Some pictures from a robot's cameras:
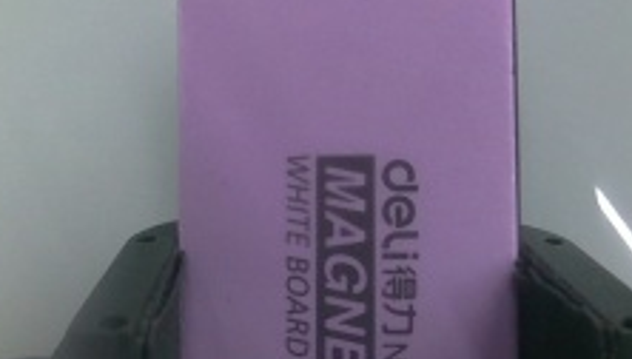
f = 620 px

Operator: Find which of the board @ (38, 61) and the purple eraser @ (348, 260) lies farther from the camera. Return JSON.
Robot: {"answer": "board"}
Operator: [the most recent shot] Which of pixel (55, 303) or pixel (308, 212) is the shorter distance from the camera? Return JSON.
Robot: {"answer": "pixel (308, 212)"}
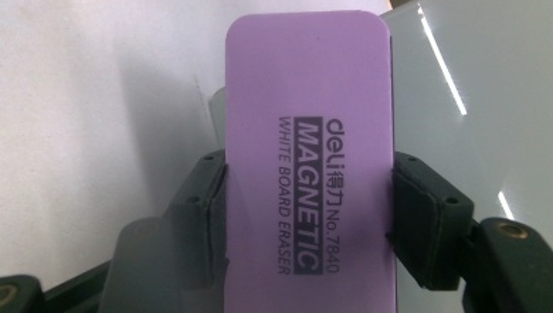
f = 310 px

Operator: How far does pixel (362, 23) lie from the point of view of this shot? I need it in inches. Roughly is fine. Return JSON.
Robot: {"answer_in": 3}
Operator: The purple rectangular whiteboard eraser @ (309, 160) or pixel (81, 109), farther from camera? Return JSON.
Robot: {"answer": "pixel (81, 109)"}
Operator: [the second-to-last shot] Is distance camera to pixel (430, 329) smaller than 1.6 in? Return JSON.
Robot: {"answer": false}
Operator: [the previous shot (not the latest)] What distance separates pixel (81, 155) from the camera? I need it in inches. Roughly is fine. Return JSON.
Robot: {"answer_in": 5}
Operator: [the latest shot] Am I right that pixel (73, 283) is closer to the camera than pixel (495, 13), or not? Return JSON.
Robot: {"answer": true}
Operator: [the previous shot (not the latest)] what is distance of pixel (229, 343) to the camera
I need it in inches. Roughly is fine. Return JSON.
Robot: {"answer_in": 3}
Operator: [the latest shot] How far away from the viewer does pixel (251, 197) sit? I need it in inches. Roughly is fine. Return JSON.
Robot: {"answer_in": 3}
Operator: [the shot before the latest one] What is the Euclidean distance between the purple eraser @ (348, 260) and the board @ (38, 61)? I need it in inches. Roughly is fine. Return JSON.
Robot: {"answer_in": 4}
